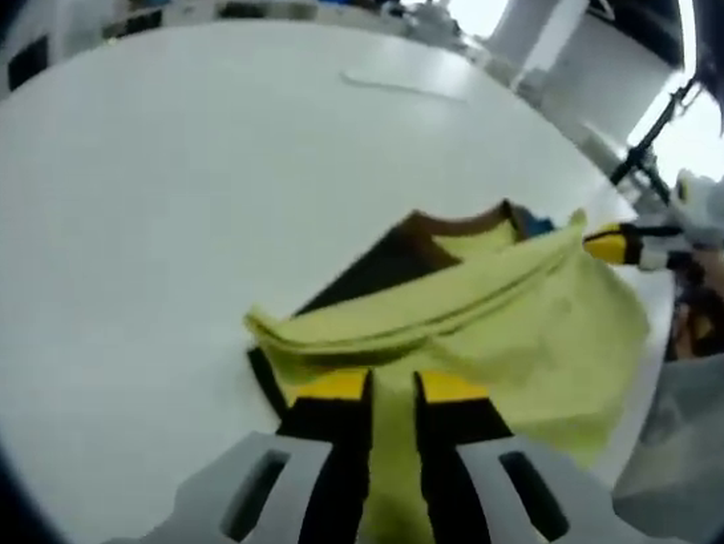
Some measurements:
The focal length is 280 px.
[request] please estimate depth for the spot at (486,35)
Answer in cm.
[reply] approximately 297.3 cm
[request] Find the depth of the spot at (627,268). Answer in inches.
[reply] approximately 11.7 in
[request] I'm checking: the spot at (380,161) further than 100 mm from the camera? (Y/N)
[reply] Y
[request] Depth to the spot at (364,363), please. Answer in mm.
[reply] approximately 133 mm
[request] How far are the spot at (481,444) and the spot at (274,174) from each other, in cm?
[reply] approximately 21.1 cm
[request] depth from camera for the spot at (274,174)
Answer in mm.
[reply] approximately 202 mm
